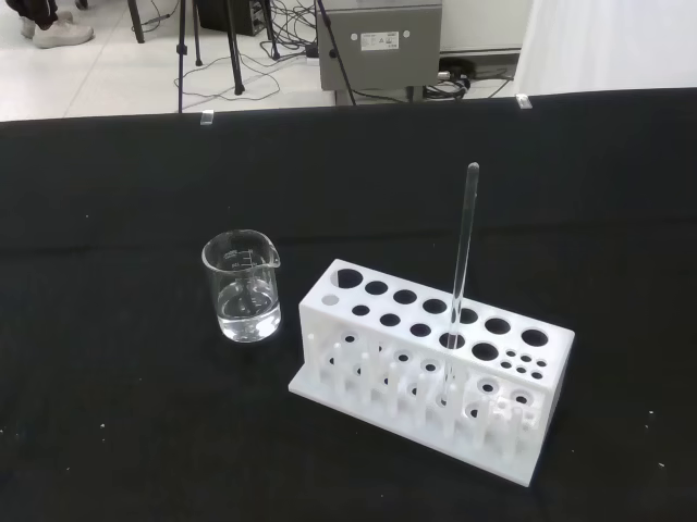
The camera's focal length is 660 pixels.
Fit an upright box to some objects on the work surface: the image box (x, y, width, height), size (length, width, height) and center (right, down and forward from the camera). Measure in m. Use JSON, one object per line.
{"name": "white test tube rack", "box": [289, 260, 285, 226], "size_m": [0.227, 0.099, 0.091], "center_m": [0.067, 0.093, 0.592]}

